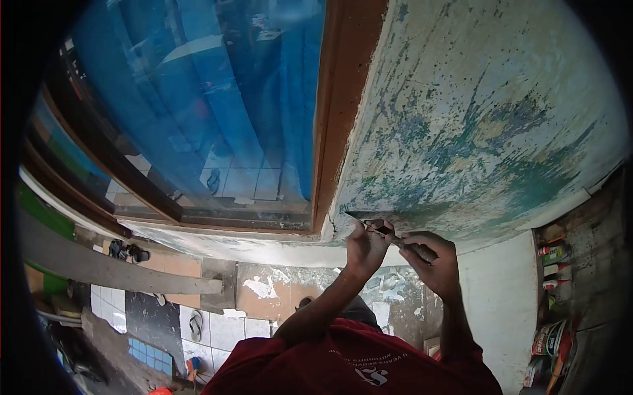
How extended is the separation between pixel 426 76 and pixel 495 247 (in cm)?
134.5

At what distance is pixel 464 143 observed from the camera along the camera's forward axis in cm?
20.2

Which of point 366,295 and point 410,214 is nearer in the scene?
point 410,214

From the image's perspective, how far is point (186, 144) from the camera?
5.390ft

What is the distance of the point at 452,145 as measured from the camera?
209mm

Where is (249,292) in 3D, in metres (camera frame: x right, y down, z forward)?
(-0.577, 0.648, 1.313)

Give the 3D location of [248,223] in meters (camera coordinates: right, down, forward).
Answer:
(-0.250, 0.060, 0.605)

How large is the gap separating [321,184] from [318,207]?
0.102 m

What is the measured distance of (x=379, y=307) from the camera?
4.395 feet

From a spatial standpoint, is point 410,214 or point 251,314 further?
point 251,314

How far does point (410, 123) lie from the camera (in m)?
0.184

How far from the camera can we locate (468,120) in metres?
0.168

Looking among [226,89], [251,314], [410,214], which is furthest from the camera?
[226,89]

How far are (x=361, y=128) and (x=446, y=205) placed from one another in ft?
0.958

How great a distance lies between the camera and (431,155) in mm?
231

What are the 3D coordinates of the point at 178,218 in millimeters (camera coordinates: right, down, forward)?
(-531, 49, 578)

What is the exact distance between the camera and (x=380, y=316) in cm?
131.2

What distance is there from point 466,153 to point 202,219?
72.8 cm

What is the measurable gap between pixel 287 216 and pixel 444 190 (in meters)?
0.452

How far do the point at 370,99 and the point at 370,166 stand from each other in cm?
10.8

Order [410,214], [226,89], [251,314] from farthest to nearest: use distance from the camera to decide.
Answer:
[226,89] → [251,314] → [410,214]

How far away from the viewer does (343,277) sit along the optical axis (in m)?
0.379
